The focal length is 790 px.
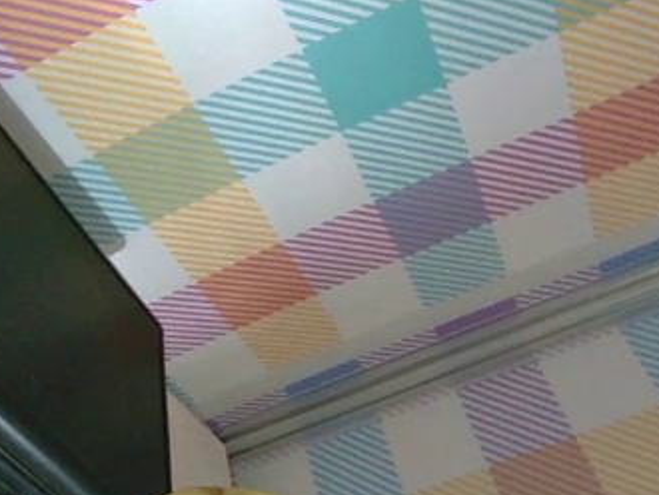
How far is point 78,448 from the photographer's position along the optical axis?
0.405 meters

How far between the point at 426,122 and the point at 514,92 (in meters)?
0.072

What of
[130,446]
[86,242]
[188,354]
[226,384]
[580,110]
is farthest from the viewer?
[226,384]

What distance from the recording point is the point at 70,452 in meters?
0.395

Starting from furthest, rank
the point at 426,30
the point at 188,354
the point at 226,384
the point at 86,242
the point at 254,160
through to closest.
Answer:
1. the point at 226,384
2. the point at 188,354
3. the point at 254,160
4. the point at 426,30
5. the point at 86,242

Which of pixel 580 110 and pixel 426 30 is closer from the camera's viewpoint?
pixel 426 30

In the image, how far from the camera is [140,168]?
599 millimetres

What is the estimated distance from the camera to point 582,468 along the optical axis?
2.577 feet

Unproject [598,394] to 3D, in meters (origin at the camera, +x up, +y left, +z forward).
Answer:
(-0.145, -0.262, 0.821)

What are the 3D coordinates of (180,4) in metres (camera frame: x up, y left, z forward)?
(0.162, 0.099, 0.512)

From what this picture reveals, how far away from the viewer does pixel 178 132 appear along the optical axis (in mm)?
586

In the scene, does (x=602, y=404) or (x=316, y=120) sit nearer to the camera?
(x=316, y=120)

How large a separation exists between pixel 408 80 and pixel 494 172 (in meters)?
0.143

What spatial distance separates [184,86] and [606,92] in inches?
13.64

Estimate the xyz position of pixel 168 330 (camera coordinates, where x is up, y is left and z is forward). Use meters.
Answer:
(-0.080, 0.156, 0.747)

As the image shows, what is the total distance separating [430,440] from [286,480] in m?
0.162

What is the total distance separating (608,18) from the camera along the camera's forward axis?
0.618 m

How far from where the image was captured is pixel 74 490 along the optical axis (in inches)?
15.68

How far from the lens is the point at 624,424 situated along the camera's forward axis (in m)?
0.798

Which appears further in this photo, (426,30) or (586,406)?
(586,406)

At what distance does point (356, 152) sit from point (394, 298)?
20.5 centimetres

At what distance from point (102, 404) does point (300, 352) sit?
39.2 cm

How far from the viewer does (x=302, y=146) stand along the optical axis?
24.79 inches
